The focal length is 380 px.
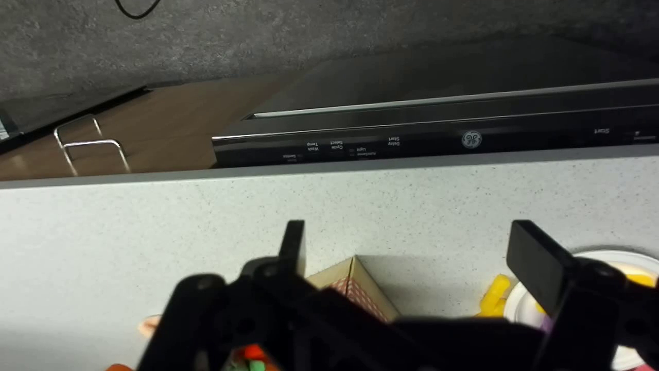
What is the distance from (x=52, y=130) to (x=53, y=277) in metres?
0.47

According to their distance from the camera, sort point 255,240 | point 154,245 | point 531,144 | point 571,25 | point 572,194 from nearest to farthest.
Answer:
1. point 572,194
2. point 531,144
3. point 255,240
4. point 154,245
5. point 571,25

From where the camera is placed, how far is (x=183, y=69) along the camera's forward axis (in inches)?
54.83

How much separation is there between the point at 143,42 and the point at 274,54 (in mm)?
500

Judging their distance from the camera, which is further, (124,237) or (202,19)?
(202,19)

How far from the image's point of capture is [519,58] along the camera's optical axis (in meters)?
0.71

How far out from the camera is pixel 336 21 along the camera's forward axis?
3.959ft

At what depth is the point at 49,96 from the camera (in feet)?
5.03

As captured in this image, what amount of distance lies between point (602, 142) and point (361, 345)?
17.18 inches

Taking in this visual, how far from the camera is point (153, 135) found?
68.9cm

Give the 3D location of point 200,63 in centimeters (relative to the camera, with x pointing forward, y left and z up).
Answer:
(136.8, 47.2, 44.4)

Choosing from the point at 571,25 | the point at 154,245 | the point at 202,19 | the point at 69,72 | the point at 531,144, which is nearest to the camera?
the point at 531,144

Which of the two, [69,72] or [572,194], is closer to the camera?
[572,194]

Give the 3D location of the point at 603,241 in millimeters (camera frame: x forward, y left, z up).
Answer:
(389, -280, -58)

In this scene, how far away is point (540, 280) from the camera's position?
13.4 cm

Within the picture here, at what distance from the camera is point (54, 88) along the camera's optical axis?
5.048 ft

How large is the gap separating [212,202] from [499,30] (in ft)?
3.45

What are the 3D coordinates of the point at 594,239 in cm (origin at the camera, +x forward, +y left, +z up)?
(38.9, -27.2, -5.5)

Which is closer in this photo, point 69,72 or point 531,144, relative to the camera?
point 531,144

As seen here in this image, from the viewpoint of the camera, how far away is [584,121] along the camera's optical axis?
400 millimetres

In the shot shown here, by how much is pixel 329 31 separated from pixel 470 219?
3.260ft

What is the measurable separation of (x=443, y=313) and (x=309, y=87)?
1.641 feet

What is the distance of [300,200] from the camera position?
434 mm
